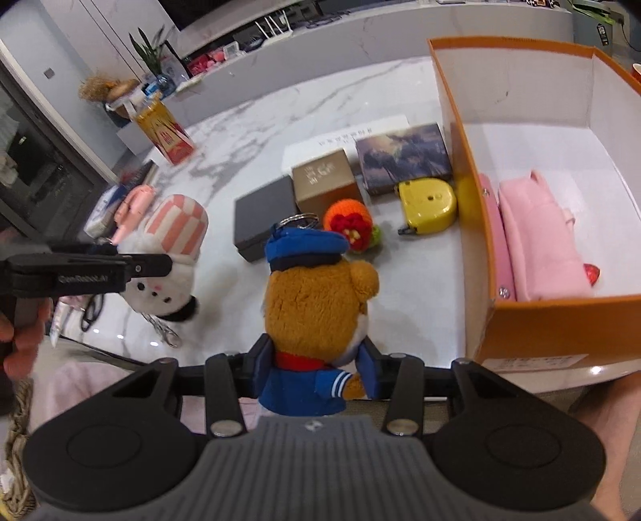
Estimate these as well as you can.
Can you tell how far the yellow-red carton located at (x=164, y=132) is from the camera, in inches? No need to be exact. Approximately 19 in.
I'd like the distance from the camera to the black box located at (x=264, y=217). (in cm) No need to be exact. Roughly 28 cm from the viewpoint.
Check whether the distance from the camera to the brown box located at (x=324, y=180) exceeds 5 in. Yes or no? yes
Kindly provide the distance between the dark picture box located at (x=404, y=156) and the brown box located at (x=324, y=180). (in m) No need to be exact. Somewhere around 0.08 m.
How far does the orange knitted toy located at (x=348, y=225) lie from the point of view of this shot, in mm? Somewhere near 223 mm.
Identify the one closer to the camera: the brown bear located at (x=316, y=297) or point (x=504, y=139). Looks like the brown bear located at (x=316, y=297).
